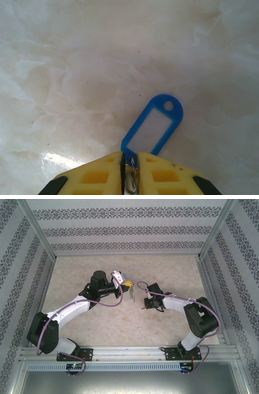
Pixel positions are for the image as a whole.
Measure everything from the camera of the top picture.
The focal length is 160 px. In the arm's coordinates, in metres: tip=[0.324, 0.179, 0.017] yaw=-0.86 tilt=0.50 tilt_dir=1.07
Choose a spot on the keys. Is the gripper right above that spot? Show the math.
Keys: at (153, 130)
Where the gripper would land: (132, 155)
Offset right in the image: about 0.013 m
Offset up in the image: about 0.017 m
Image right, in the arm's axes = (cos(yaw), sin(yaw)) = (cos(-0.86), sin(-0.86)) = (0.652, -0.758)
Image up, in the arm's axes = (-sin(yaw), cos(yaw)) = (0.758, 0.652)
Move = offset right * image right + offset up * image up = 0.013 * (0.652, -0.758) + 0.017 * (0.758, 0.652) = (0.021, 0.001) m
Target = tip + move = (0.324, 0.179) + (0.021, 0.001) = (0.345, 0.180) m
Length of the move = sqrt(0.021^2 + 0.001^2) = 0.021 m
Lined up (within 0.02 m)? 0.021 >= 0.02, so no
